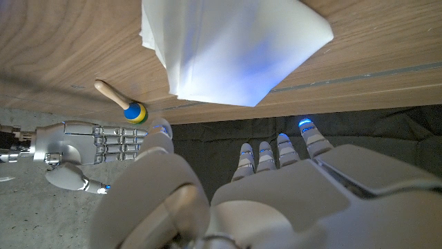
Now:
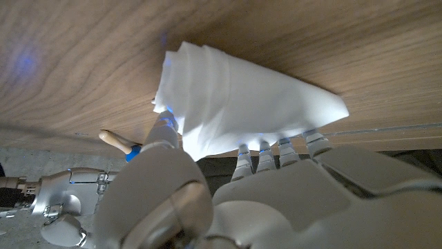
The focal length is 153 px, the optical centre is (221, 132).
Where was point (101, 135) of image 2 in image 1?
[96, 85]
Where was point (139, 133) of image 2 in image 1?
[134, 84]
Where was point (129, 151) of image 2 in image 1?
[127, 107]
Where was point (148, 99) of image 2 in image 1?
[135, 31]
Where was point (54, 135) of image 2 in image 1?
[52, 89]
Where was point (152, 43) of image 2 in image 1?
out of view
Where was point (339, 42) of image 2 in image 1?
out of view
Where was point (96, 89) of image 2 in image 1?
[80, 15]
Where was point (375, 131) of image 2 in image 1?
[368, 78]
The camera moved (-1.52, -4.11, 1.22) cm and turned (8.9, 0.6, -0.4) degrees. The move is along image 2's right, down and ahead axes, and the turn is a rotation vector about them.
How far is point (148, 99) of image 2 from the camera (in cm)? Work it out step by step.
Match in image 1: (135, 31)
Lens distortion: small, but non-square pixels can throw off triangulation
Estimated depth ≈ 16.3 cm
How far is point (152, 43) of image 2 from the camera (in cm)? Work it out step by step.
Match in image 1: out of view, so can't triangulate
Estimated depth ≈ 9.3 cm
